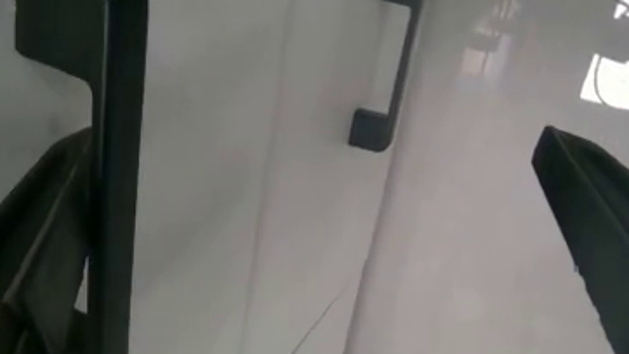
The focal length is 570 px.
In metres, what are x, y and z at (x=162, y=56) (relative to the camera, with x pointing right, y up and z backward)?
(-0.045, 0.035, -0.164)

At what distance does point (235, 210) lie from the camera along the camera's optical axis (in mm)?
237

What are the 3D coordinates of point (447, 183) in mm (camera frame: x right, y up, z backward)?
(125, -6, -548)

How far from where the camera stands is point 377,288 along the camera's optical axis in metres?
0.611

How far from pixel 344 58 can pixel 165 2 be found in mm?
152

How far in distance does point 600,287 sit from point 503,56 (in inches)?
16.78

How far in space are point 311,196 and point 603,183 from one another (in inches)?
8.53

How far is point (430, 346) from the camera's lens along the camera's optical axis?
607 millimetres

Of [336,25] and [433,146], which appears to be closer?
[336,25]

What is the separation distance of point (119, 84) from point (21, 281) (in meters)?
0.043

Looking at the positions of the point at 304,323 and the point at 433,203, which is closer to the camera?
the point at 304,323

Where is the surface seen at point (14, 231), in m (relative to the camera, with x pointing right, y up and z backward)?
(-0.048, -0.009, -0.088)

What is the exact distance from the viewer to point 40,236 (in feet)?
0.284

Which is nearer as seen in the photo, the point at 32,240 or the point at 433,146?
the point at 32,240

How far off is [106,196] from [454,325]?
535 mm

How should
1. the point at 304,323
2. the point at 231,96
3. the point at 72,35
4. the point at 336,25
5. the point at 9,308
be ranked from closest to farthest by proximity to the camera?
the point at 9,308 < the point at 72,35 < the point at 231,96 < the point at 336,25 < the point at 304,323

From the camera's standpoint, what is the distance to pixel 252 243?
0.262 metres

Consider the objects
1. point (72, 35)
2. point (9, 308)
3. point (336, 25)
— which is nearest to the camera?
point (9, 308)

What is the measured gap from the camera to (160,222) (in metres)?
0.187

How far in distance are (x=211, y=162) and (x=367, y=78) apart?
0.163m

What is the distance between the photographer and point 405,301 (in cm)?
60.3

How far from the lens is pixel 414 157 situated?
1.813ft

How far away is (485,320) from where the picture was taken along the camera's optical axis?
574mm
